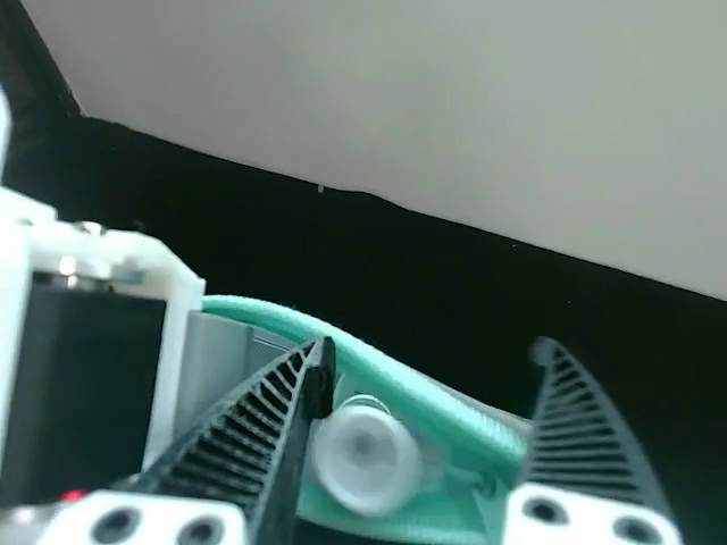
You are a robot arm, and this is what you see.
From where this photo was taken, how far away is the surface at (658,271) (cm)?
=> 39.1
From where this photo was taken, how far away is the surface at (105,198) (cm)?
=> 53.3
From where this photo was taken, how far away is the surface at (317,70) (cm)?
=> 39.5
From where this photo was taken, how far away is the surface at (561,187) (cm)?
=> 37.4
